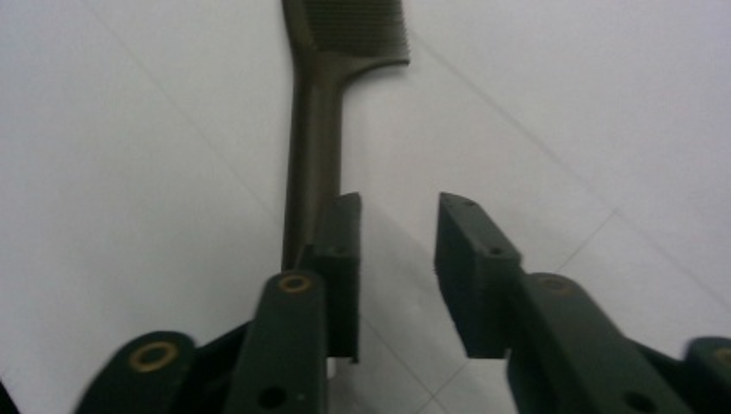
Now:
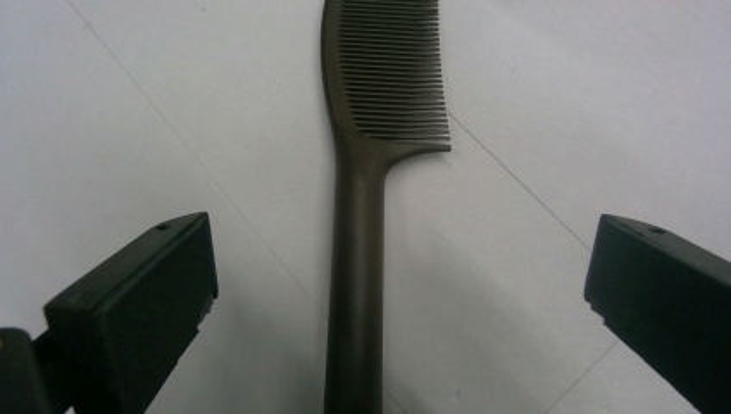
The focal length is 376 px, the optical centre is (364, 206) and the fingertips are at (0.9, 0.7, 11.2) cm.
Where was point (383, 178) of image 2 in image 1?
[342, 90]
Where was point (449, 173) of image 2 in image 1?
[409, 89]
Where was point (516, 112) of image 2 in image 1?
[478, 28]
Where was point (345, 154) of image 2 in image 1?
[303, 68]
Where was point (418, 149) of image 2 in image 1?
[377, 62]
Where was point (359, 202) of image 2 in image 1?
[315, 111]
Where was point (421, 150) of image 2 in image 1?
[380, 63]
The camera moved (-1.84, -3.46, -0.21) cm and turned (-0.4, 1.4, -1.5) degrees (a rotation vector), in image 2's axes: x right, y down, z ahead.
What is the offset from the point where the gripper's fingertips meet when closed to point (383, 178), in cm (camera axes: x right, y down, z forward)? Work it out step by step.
In image 1: (342, 90)
Lens distortion: small
With the camera's turn undone = (342, 90) rotated by (0.4, -1.4, 1.5) degrees = (336, 86)
Disparity in y = 86 - 178 = -92 px
Pixels from centre = 86 - 206 = -120 px
Depth = (focal length * move down - pixels from centre * move ahead) / disparity = (376 * (-3.46) - (-120) * (-0.21)) / (-92) = (-1300.96 - 25.2) / (-92) = -1326.16 / (-92) = 14.4 cm
Right of the camera = (x - centre x) * depth / focal length = (383 - 364) * 14.4 / 376 = 0.7 cm
Down from the camera = (y - centre y) * depth / focal length = (178 - 206) * 14.4 / 376 = -1.1 cm
Offset = (right, down, depth) - fingertips = (0.7, -1.1, 14.4) - (0.9, 0.7, 11.2) = (-0.2, -1.8, 3.2) cm
Would closing now pinch that exact spot? no
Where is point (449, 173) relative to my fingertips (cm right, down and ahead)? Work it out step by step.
In image 1: (409, 89)
Lens distortion: small
With the camera's turn undone = (409, 89) rotated by (0.4, -1.4, 1.5) degrees = (403, 88)
Disparity in y = 88 - 173 = -85 px
Pixels from centre = 88 - 206 = -118 px
Depth = (focal length * move down - pixels from centre * move ahead) / disparity = (376 * (-3.46) - (-118) * (-0.21)) / (-85) = (-1300.96 - 24.78) / (-85) = -1325.74 / (-85) = 15.6 cm
Right of the camera = (x - centre x) * depth / focal length = (449 - 364) * 15.6 / 376 = 3.5 cm
Down from the camera = (y - centre y) * depth / focal length = (173 - 206) * 15.6 / 376 = -1.4 cm
Offset = (right, down, depth) - fingertips = (3.5, -1.4, 15.6) - (0.9, 0.7, 11.2) = (2.6, -2.1, 4.4) cm
Would closing now pinch that exact spot? no
